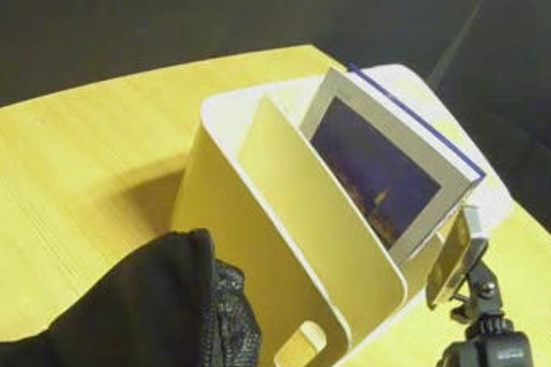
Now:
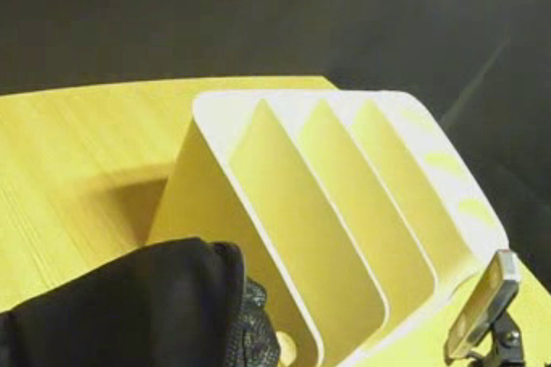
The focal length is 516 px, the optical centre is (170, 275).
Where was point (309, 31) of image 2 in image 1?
[294, 6]
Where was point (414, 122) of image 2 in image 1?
[411, 94]
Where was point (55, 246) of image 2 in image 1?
[81, 256]
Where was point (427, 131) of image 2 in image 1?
[425, 102]
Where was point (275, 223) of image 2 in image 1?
[287, 211]
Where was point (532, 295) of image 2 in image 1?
[536, 243]
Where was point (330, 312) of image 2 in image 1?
[350, 291]
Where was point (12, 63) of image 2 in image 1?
[6, 76]
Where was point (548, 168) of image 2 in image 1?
[542, 116]
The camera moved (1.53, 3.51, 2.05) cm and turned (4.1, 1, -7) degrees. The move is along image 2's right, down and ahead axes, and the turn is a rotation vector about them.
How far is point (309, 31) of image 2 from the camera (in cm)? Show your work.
Match in image 1: (294, 6)
Lens distortion: too large to triangulate
Estimated depth ≈ 72.4 cm
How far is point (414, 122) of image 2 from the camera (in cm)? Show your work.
Match in image 1: (411, 94)
Lens distortion: too large to triangulate
Estimated depth ≈ 53.4 cm
